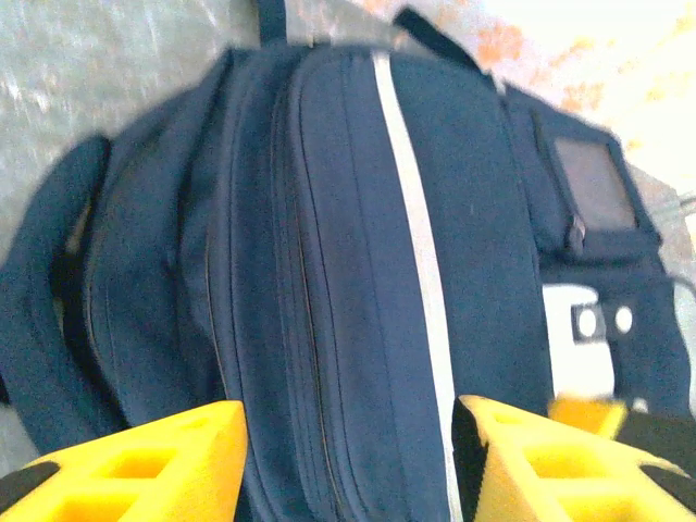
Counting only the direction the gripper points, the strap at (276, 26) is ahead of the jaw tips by 31.6 centimetres.
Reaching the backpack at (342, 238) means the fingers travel 0.3 centimetres to the left, 0.4 centimetres up and 9.3 centimetres forward.
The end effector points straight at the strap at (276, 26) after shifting 5.9 centimetres to the left and 9.3 centimetres up.
